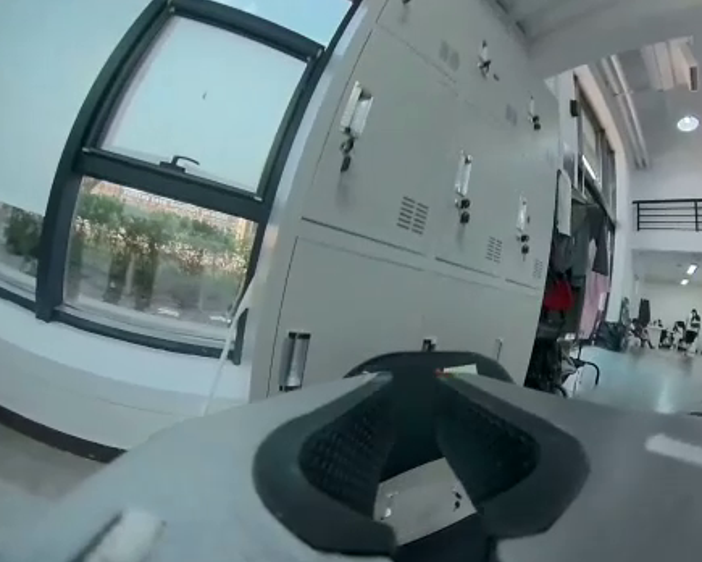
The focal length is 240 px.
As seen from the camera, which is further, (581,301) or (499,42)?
(581,301)

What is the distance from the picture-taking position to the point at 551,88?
4.382 feet

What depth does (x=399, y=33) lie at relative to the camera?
0.37 meters

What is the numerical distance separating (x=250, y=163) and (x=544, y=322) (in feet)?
5.65

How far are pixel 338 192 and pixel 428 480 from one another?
73.6 cm

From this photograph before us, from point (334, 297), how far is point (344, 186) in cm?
18.8

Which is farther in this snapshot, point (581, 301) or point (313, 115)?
point (581, 301)

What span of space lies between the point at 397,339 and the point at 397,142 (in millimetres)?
390

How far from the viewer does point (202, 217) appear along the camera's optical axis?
96.1 cm

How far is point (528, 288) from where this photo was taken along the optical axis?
2.191ft

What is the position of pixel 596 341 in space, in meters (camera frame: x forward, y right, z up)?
(2.919, 4.206, -1.240)

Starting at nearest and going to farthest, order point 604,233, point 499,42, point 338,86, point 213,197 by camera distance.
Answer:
1. point 338,86
2. point 499,42
3. point 213,197
4. point 604,233

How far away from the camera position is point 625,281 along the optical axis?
313.1 centimetres

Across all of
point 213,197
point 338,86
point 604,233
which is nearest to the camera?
point 338,86

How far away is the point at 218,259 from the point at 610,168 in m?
6.93

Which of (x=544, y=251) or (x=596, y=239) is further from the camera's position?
(x=596, y=239)

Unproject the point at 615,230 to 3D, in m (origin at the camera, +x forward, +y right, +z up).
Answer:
(3.144, 5.459, 0.946)

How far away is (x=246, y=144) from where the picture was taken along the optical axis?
96.0cm

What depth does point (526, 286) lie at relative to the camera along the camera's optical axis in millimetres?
662

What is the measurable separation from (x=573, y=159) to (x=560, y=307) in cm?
179.9

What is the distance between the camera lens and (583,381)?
1521mm

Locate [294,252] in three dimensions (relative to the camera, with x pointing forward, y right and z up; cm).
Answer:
(38.1, -8.8, 4.3)

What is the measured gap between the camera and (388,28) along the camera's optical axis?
14.03 inches
